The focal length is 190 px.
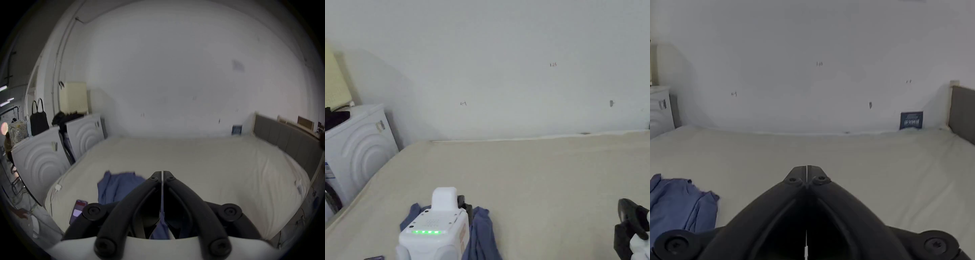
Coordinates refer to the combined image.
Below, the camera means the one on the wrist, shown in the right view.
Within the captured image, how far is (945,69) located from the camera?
1.084 m

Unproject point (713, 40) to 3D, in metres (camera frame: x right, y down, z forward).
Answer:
(-0.763, -0.652, 1.191)

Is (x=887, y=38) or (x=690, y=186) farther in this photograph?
(x=887, y=38)

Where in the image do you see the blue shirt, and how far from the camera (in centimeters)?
(666, 208), 52.4 centimeters

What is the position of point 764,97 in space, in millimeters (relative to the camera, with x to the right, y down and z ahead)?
(-342, -222, 1300)

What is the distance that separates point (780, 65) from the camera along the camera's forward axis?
3.963 ft

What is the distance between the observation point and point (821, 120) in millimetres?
1309

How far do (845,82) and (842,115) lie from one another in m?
0.228

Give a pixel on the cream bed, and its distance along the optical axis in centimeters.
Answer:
(866, 164), 86.3 centimeters

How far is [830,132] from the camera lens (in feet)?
4.391

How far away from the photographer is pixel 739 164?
86.9 cm

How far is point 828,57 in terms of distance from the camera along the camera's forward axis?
45.60 inches

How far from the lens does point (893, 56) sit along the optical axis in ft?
3.636

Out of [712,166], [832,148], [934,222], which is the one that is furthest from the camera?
[832,148]

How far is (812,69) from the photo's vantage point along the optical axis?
1197 mm

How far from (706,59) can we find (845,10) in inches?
43.70

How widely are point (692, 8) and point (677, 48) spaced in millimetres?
380

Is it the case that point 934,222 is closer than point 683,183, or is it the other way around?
point 934,222

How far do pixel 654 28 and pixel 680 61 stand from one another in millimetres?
550
